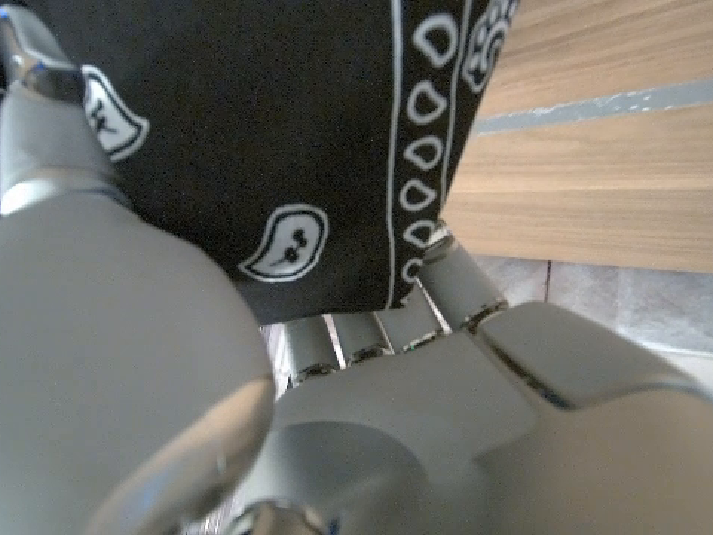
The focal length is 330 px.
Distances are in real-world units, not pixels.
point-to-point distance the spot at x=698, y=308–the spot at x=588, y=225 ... 148 mm.
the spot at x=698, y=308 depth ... 389 mm.
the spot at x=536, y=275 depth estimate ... 485 mm.
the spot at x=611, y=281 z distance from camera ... 438 mm.
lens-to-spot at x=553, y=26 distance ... 202 mm.
